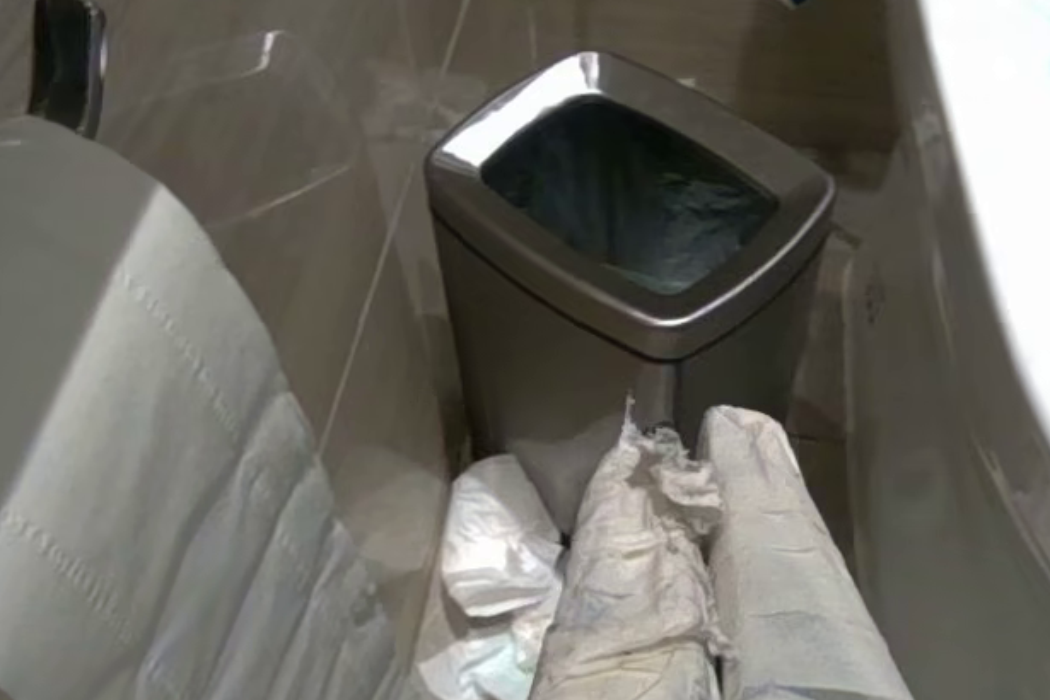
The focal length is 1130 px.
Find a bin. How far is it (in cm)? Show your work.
Pixel: (629, 212)
Edge pixels: (458, 353), (813, 163)
Span in pixels = √((813 − 458)² + (353 − 163)²) = 403 px
Physical span ≈ 27.1 cm
Distance = focal length × physical span ÷ span in pixels = 1130 × 27.1 ÷ 403 = 76.0 cm
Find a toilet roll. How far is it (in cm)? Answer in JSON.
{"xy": [14, 485], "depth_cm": 19.3}
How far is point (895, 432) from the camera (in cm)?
90.2
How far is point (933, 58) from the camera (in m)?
0.562
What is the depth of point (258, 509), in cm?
28.0
